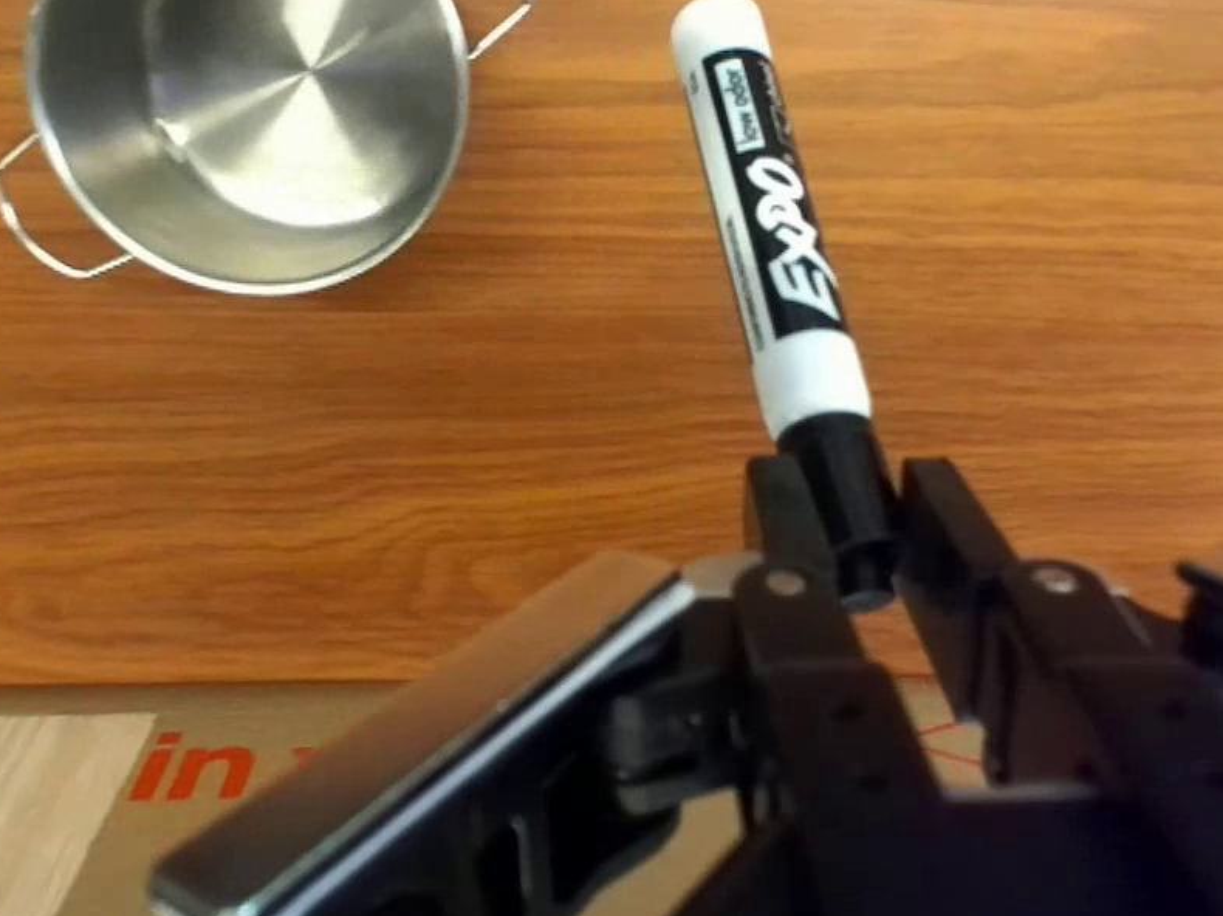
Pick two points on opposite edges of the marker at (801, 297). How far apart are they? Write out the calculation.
Physical size ≈ 1.6 cm
Endpoints: (741, 313), (838, 288)
Size in pixels = sqrt((838 - 741)^2 + (313 - 288)^2) = 100 px
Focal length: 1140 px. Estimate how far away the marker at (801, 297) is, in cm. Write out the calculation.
Distance = focal length * physical size / size in pixels = 1140 * 1.6 / 100 = 18.2 cm
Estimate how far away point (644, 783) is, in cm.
11.8
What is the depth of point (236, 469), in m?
0.355
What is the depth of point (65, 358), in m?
0.337
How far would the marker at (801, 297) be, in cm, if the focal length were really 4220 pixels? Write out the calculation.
Distance = focal length * physical size / size in pixels = 4220 * 1.6 / 100 = 67.5 cm
